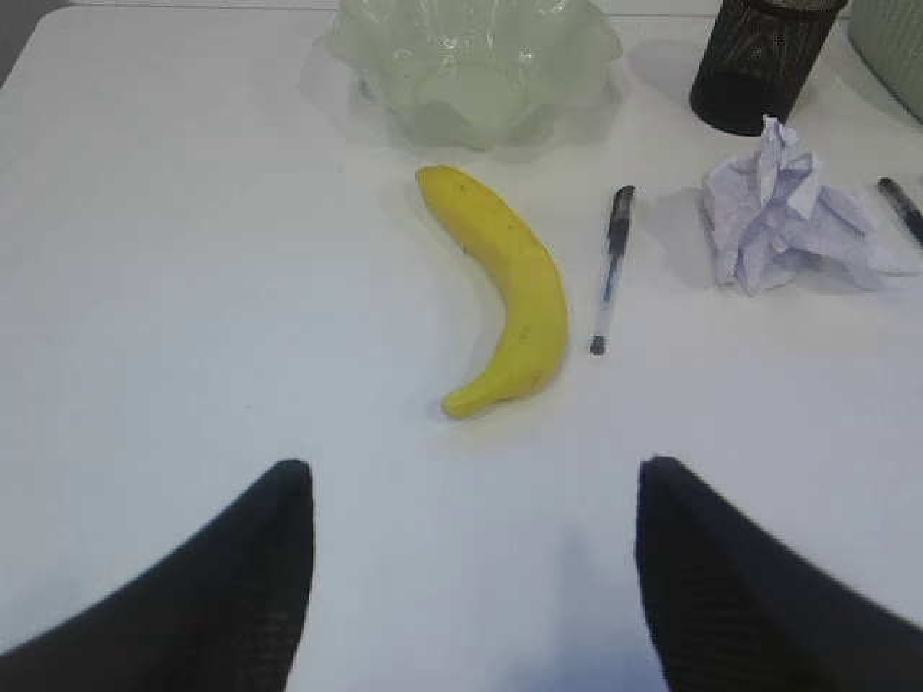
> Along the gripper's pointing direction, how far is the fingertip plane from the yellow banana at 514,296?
around 28.7 centimeters
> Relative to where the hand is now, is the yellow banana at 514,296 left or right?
right
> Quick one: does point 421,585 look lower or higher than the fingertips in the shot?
lower
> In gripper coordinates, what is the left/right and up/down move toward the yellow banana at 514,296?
right: 2.6 centimeters; down: 6.0 centimeters
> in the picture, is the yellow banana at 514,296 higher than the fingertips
yes
